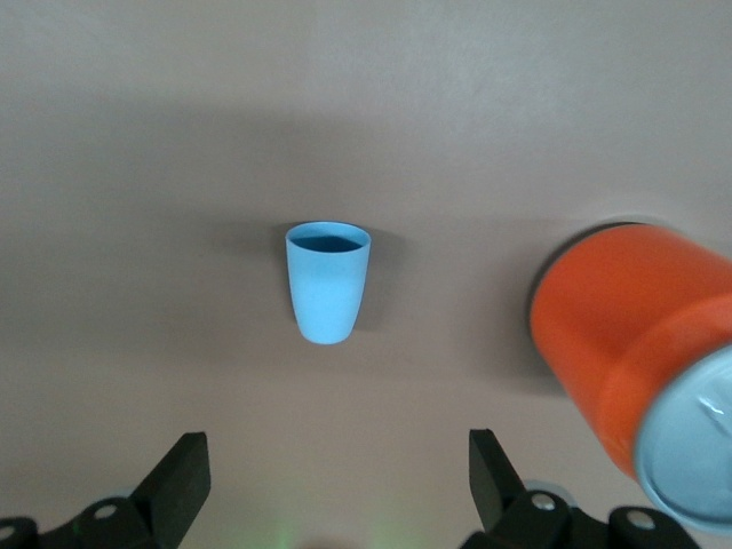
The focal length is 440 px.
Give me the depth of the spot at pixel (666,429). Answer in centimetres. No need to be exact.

28 cm

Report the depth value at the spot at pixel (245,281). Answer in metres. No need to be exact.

0.47 m

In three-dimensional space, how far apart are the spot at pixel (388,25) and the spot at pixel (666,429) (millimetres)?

366 mm

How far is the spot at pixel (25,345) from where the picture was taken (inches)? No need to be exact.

20 in

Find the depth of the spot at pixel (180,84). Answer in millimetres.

393 mm

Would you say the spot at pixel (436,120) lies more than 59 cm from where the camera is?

nope

